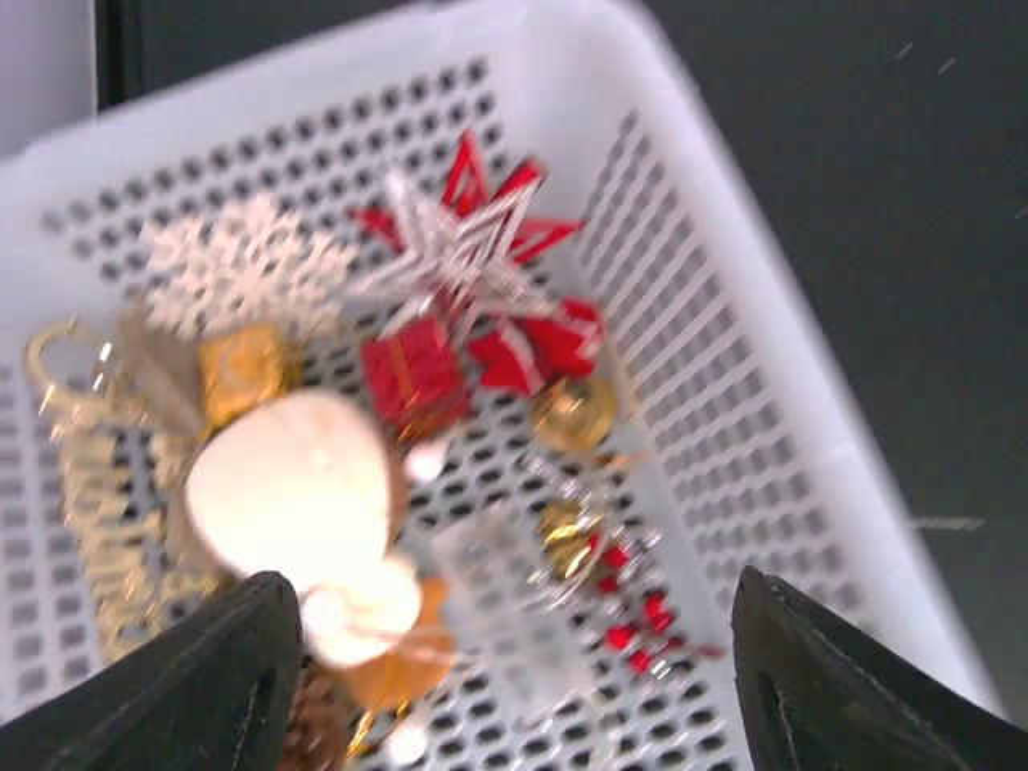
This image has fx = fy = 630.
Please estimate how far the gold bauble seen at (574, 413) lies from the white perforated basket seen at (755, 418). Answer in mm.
Just about 76 mm.
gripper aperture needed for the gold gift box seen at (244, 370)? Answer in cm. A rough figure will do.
Close to 4 cm.
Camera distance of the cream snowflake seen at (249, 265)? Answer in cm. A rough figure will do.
Looks like 25 cm.
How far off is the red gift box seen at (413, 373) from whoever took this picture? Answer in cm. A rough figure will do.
It's 24 cm away.
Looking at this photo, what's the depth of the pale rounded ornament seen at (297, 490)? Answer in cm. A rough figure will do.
About 24 cm from the camera.
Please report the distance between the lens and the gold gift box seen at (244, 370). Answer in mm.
The depth is 251 mm.
